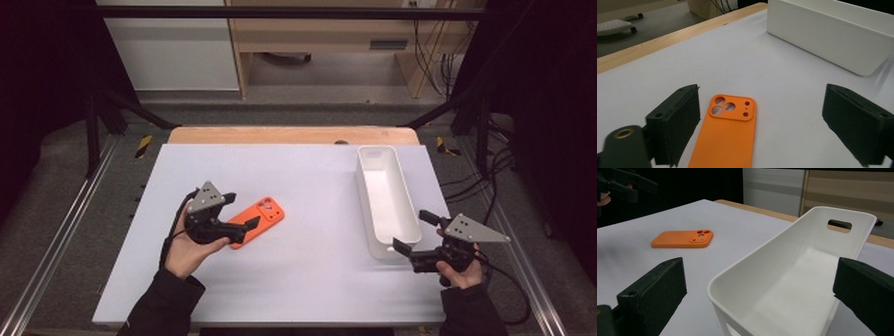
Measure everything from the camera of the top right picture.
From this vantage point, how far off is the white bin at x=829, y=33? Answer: 30.5 centimetres, roughly.
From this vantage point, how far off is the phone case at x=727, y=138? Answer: 20.7 centimetres, roughly.
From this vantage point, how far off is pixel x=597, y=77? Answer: 29.1 centimetres, roughly.
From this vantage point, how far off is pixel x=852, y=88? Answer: 29.3 centimetres, roughly.
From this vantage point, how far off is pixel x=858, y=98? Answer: 7.6 centimetres, roughly.
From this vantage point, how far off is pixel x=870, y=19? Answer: 32.1 centimetres, roughly.
